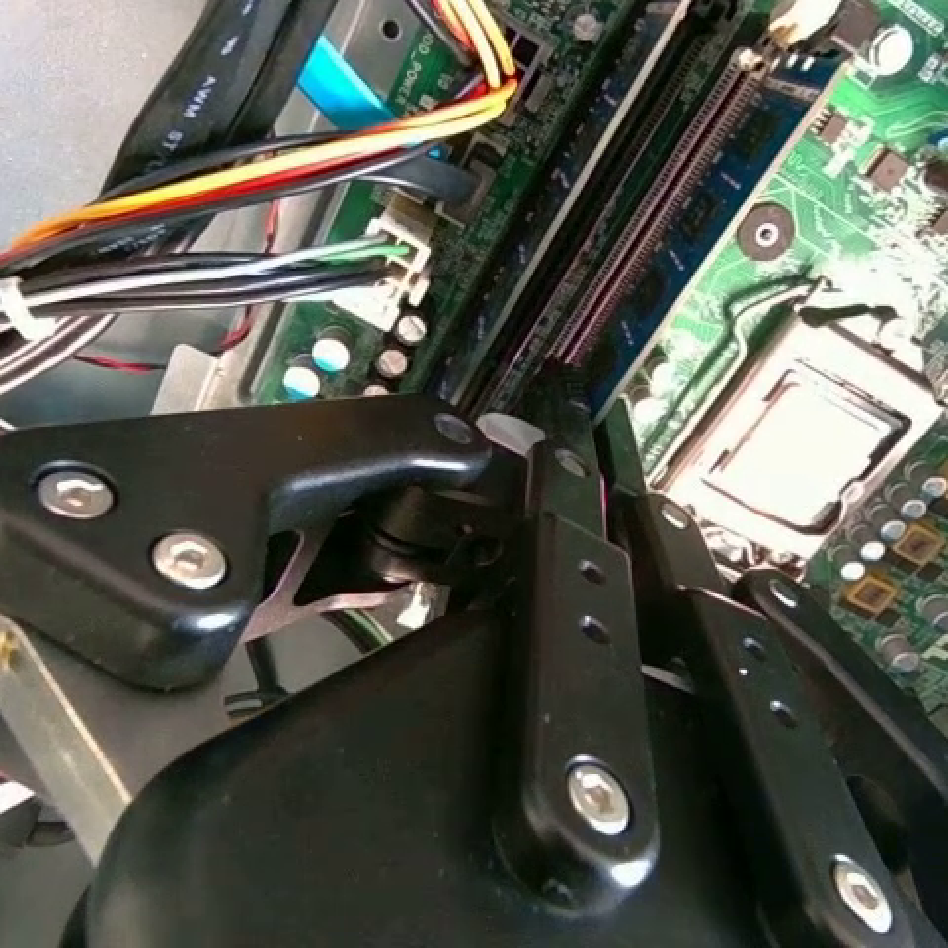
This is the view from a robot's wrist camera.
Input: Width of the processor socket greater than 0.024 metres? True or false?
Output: True
